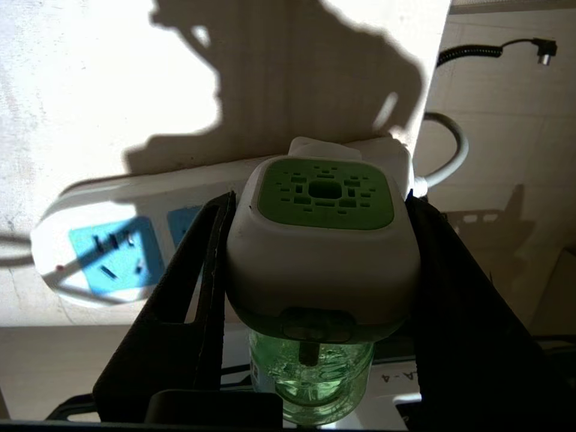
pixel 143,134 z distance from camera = 0.181 metres.
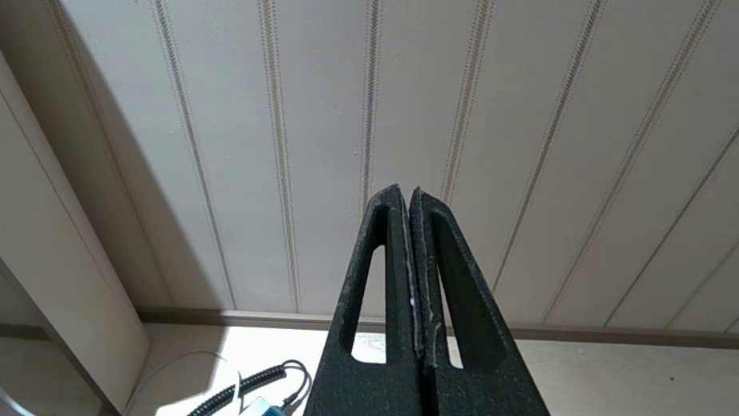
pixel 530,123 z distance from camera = 0.511 metres.
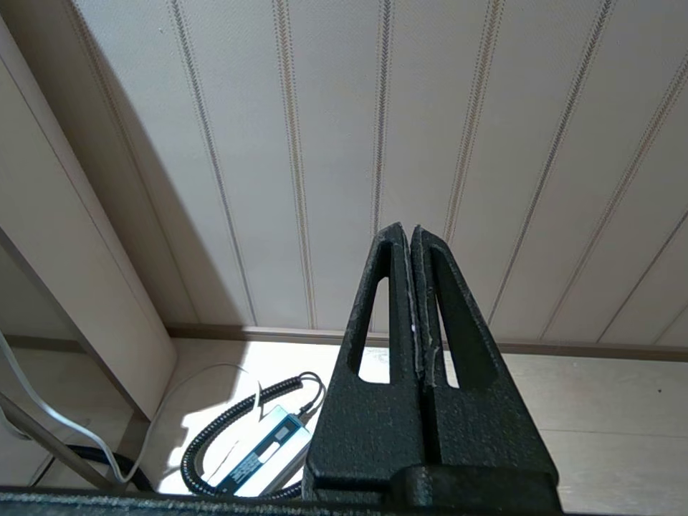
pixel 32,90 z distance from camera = 0.439 metres.
